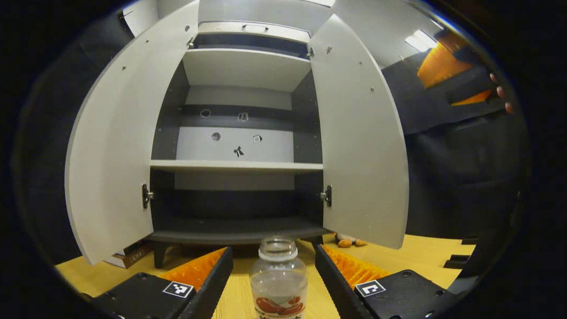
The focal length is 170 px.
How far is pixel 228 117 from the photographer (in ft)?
2.107

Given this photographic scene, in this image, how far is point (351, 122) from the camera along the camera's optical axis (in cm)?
34.7

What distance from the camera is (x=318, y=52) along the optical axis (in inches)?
18.22

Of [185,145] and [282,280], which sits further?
[185,145]

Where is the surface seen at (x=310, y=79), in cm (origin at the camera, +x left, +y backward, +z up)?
(-10.2, -56.3, 33.8)

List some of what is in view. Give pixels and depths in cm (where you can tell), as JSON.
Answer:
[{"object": "cabinet shelves", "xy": [236, 166], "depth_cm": 36.6}, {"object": "clear uncapped bottle", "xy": [278, 291]}]

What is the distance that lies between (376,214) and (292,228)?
0.234 metres

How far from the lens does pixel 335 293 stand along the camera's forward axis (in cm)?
7.2

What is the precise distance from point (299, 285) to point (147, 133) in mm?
408

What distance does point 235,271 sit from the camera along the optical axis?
0.332m

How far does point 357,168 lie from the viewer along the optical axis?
325 millimetres

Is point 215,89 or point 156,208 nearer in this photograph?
point 156,208

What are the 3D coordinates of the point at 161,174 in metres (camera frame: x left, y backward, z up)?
(0.334, -0.382, -0.038)

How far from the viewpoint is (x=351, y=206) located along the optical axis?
0.326m

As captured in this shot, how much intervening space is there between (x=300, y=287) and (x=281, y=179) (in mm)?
525

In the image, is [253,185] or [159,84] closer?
[159,84]

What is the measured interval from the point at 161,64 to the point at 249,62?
331 millimetres

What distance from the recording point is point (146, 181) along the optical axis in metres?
0.275
